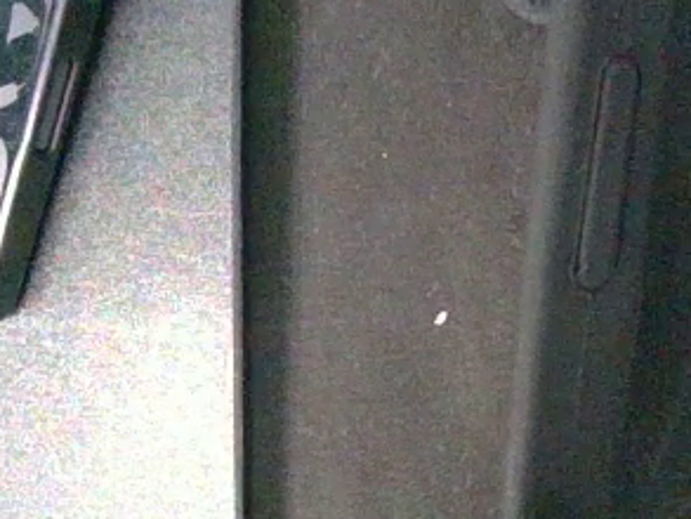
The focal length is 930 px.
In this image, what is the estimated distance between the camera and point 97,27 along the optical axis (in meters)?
0.156

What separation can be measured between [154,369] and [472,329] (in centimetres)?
6.6

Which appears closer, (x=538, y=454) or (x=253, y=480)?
(x=538, y=454)

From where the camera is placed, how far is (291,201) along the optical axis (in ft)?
0.463

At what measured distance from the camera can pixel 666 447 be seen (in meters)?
0.117

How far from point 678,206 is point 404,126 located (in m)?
0.037

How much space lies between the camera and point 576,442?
0.281 ft

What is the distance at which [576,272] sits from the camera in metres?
0.084

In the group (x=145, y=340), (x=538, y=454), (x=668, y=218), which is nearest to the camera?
(x=538, y=454)

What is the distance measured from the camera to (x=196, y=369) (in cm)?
15.8

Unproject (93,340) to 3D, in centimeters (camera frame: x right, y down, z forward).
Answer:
(-4.4, 1.5, 17.0)

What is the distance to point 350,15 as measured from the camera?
0.423 feet

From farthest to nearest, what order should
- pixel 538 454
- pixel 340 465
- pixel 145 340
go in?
pixel 145 340 > pixel 340 465 > pixel 538 454

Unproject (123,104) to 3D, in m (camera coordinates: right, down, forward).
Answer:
(-0.034, -0.024, 0.156)

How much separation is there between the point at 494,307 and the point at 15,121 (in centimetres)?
8.8

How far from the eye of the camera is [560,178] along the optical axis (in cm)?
8.3

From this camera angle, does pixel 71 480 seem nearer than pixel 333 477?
No

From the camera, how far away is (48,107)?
0.159 meters

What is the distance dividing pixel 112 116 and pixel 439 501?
8.1 centimetres

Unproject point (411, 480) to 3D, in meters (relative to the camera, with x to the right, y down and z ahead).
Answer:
(0.010, 0.032, 0.131)

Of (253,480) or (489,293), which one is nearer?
(489,293)

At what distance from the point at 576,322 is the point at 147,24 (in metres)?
0.093

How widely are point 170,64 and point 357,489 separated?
0.071 m
